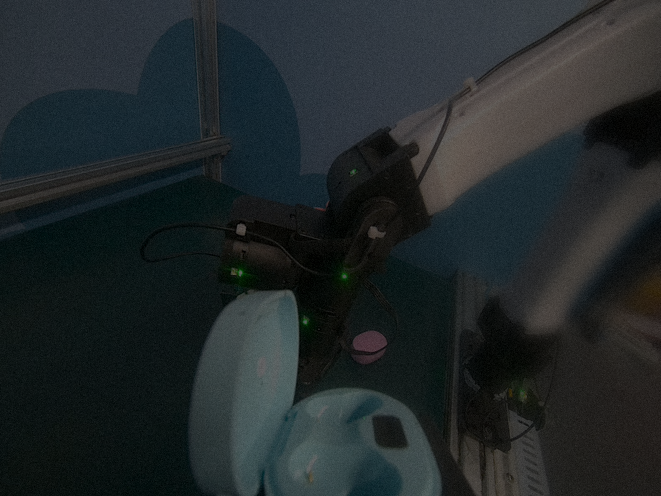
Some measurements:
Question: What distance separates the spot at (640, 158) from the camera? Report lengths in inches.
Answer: 8.6 in

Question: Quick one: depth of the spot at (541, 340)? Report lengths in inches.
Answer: 12.6 in

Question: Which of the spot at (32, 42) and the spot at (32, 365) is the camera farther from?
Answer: the spot at (32, 42)

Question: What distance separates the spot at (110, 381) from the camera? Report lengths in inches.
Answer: 12.3 in

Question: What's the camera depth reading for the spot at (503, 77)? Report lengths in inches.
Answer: 7.4 in

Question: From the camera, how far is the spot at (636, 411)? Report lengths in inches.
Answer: 17.4 in

